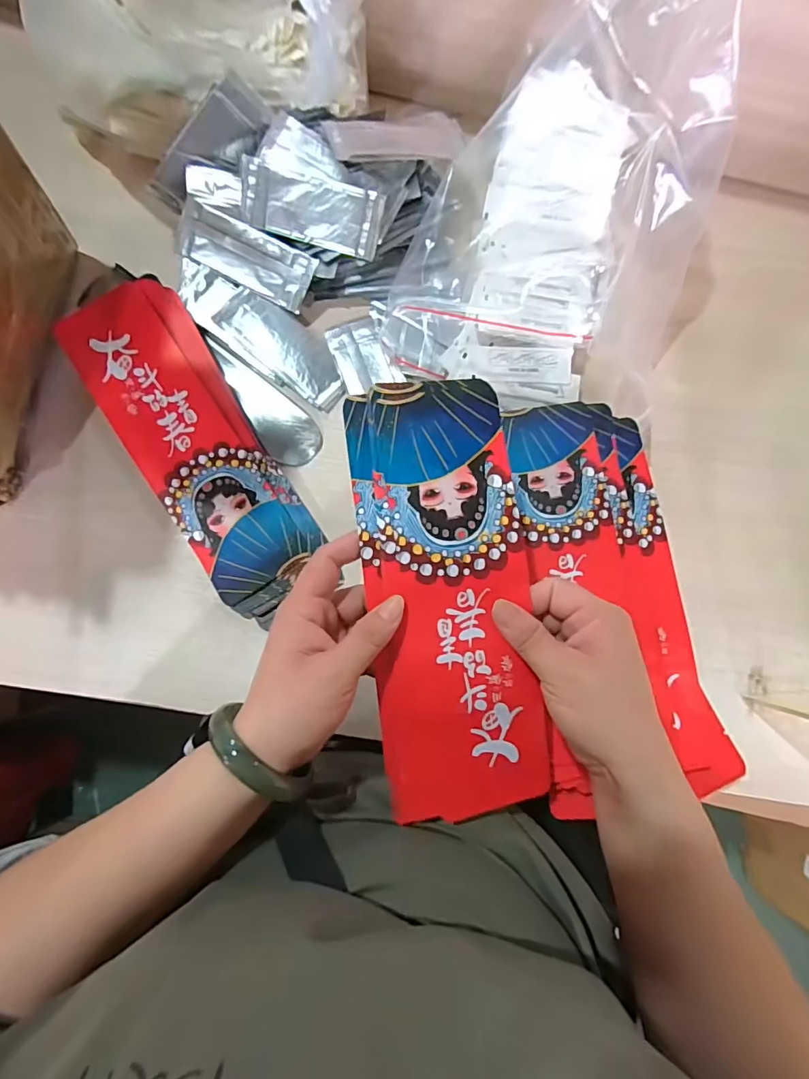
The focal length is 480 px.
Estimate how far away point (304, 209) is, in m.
0.415
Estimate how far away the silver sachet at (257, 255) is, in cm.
42.4
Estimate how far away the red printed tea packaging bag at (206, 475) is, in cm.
39.9
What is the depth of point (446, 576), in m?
0.300
